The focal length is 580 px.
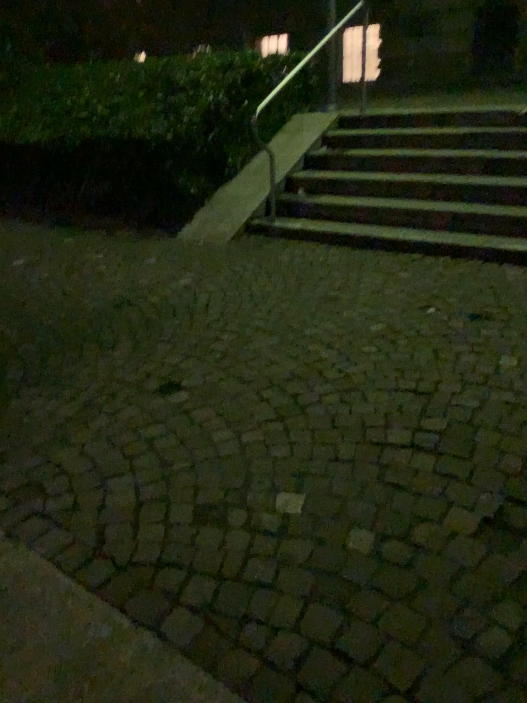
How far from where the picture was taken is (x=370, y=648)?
1336mm

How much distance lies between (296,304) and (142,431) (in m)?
1.42

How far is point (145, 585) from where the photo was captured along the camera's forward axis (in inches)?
60.8

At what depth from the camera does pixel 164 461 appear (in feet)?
6.85

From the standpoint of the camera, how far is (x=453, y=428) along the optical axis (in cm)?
217

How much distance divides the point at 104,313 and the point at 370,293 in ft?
5.39

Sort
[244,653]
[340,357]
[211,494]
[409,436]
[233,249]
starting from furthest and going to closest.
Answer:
[233,249] → [340,357] → [409,436] → [211,494] → [244,653]

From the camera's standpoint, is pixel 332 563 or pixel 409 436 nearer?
pixel 332 563

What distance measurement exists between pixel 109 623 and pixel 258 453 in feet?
2.67

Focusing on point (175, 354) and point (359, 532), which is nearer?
point (359, 532)

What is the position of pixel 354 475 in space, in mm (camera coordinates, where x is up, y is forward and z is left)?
(-443, 1959, -310)

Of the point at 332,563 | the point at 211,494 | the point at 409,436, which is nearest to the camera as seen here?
the point at 332,563

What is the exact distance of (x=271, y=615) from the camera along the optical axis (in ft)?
4.72

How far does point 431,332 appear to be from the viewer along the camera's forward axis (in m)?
2.99

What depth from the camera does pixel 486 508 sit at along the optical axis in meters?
1.76

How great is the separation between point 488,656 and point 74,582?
1056 millimetres

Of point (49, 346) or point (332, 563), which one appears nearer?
point (332, 563)

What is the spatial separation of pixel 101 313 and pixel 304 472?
6.81ft

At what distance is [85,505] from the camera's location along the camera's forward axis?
1.86 m

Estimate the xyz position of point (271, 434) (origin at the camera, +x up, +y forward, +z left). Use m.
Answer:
(-0.34, 2.22, -0.04)

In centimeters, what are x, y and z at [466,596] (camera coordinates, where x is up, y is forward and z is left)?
(-64, 148, -52)

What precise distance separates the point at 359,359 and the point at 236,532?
1258 millimetres

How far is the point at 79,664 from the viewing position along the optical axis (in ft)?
4.39
